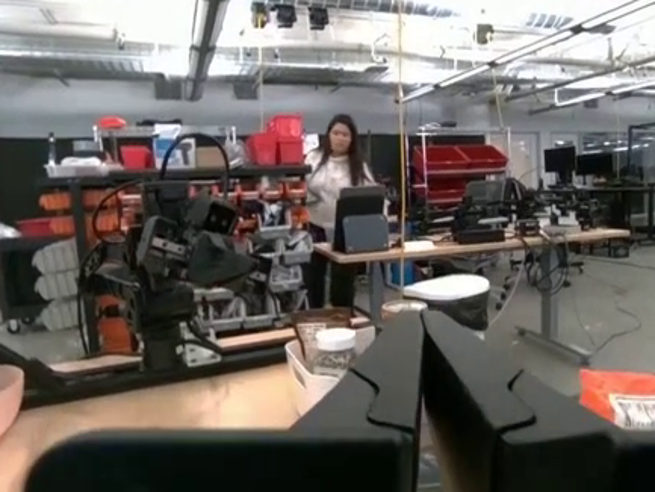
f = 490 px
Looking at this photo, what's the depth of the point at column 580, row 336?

3217 millimetres

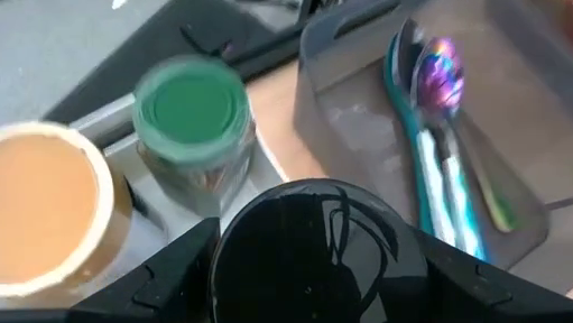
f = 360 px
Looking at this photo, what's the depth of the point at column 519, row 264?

256 millimetres

